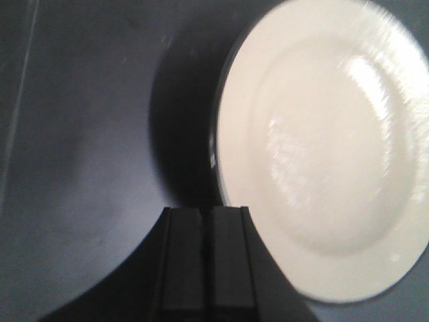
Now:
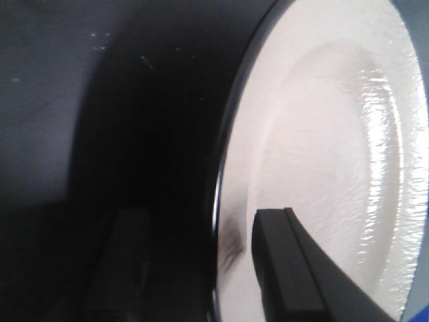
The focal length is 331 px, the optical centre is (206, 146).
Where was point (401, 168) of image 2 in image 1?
[408, 137]
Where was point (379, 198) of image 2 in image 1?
[388, 161]
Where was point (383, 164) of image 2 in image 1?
[389, 132]
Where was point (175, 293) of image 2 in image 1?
[203, 187]
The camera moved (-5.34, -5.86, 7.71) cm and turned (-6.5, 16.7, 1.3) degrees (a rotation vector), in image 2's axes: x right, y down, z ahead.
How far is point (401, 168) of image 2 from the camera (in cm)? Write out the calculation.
Match in image 1: (408, 137)
Lens distortion: small
With the camera's turn undone = (408, 137) rotated by (6.5, -16.7, -1.3) degrees = (293, 99)
Disparity in x = 293 - 401 = -108 px
Pixels from centre = 293 - 206 = 87 px
Depth = (focal length * move right - pixels from centre * move ahead) / disparity = (331 * (-5.34) - 87 * 7.71) / (-108) = (-1767.54 - 670.77) / (-108) = -2438.31 / (-108) = 22.6 cm
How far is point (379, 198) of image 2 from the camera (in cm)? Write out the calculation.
Match in image 1: (388, 161)
Lens distortion: small
With the camera's turn undone = (388, 161) rotated by (6.5, -16.7, -1.3) degrees = (277, 121)
Disparity in x = 277 - 379 = -102 px
Pixels from centre = 277 - 206 = 71 px
Depth = (focal length * move right - pixels from centre * move ahead) / disparity = (331 * (-5.34) - 71 * 7.71) / (-102) = (-1767.54 - 547.41) / (-102) = -2314.95 / (-102) = 22.7 cm
